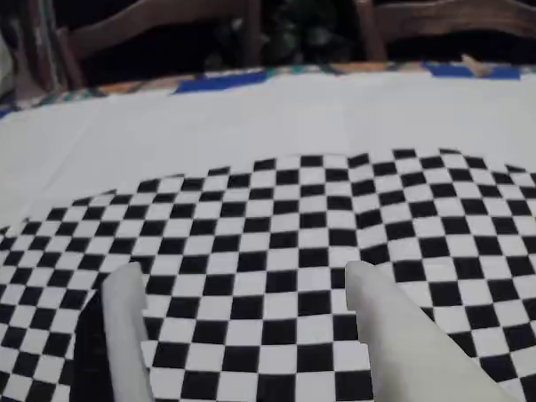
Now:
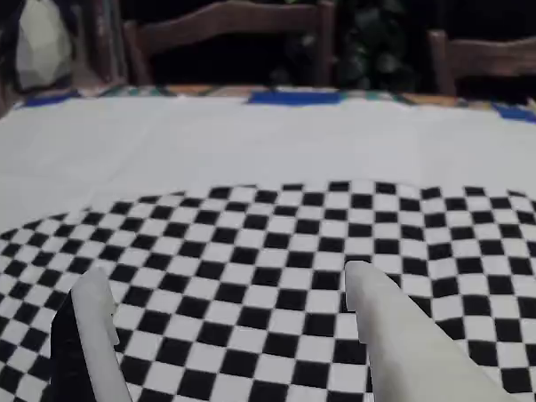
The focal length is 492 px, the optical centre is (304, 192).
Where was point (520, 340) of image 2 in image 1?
[459, 303]
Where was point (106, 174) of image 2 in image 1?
[43, 183]
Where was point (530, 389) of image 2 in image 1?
[475, 354]
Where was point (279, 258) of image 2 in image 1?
[207, 244]
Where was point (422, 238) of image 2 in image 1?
[350, 208]
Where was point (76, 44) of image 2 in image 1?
[16, 58]
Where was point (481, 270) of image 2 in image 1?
[412, 234]
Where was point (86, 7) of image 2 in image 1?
[24, 20]
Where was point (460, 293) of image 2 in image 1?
[390, 261]
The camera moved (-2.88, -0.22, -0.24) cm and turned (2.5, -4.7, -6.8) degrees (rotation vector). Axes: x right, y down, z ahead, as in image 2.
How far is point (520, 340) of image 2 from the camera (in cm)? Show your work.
In image 1: (459, 303)
Lens distortion: too large to triangulate
Depth by eye ≈ 26.4 cm
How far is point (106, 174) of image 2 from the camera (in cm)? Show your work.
In image 1: (43, 183)
Lens distortion: too large to triangulate
Depth by eye ≈ 45.2 cm
